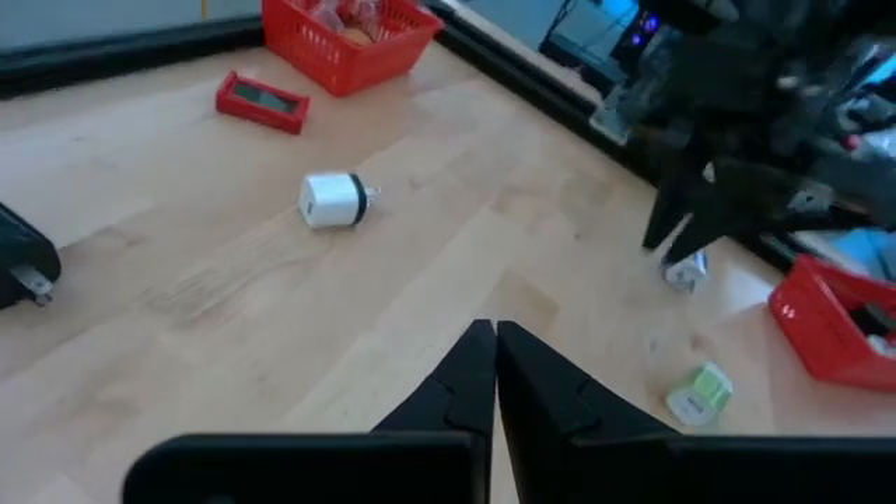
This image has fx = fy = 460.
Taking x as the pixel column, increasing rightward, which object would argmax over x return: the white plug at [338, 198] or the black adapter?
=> the white plug
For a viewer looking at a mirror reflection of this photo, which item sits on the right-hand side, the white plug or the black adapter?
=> the black adapter
